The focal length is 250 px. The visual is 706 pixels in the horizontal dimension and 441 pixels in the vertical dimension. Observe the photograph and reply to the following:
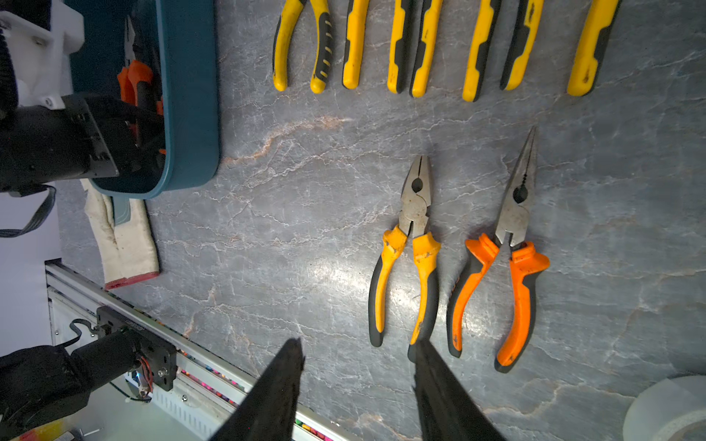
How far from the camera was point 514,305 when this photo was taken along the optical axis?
0.181m

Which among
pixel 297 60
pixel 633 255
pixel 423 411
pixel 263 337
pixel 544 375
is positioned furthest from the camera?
pixel 263 337

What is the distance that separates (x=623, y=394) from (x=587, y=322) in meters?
0.051

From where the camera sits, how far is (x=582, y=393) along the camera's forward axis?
0.182 meters

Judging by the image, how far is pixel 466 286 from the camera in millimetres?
186

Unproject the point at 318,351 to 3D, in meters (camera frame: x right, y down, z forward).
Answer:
(-0.039, 0.140, 0.269)

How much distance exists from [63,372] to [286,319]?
0.995 ft

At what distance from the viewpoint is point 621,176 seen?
0.527 ft

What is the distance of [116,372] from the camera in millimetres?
367

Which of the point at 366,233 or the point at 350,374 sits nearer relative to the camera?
the point at 366,233

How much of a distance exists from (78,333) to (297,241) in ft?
1.383

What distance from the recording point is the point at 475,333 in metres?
0.206

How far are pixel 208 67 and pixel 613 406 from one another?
1.455 ft

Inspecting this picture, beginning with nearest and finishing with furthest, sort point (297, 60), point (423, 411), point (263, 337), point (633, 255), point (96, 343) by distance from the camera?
point (423, 411) < point (633, 255) < point (297, 60) < point (263, 337) < point (96, 343)

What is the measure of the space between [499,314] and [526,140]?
12.4 centimetres

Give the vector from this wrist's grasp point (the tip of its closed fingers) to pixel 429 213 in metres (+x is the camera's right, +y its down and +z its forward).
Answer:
(0.063, -0.051, 0.114)

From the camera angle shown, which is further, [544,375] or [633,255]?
[544,375]

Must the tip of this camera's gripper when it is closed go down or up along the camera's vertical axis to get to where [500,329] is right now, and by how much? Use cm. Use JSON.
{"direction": "down", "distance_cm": 3.5}

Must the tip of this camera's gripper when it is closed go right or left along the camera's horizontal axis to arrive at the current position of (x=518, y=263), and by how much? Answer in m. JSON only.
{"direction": "right", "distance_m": 0.113}

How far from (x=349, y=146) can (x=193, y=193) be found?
222mm

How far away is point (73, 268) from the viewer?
1.560 feet

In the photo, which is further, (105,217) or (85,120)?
(105,217)

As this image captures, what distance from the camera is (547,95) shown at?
170 millimetres

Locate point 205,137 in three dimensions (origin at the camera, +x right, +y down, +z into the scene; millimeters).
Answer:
(-159, -76, 265)

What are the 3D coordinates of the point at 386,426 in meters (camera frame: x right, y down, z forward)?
(0.032, 0.198, 0.247)

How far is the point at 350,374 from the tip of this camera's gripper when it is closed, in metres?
0.192

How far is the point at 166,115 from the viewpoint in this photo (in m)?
0.225
